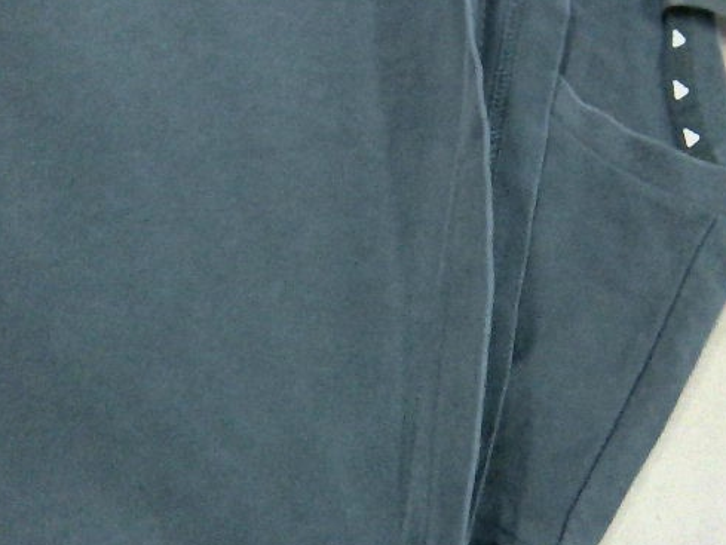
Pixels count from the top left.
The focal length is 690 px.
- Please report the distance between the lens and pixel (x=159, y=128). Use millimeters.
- It's about 226 millimeters away.
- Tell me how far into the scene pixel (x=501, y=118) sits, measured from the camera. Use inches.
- It's 9.0 inches away.
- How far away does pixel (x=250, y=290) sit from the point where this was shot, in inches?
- Close to 8.5 inches.
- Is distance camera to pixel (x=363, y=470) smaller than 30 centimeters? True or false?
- True
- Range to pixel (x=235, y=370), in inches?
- Its depth is about 8.2 inches.
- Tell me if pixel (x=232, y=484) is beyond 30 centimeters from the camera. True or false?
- False
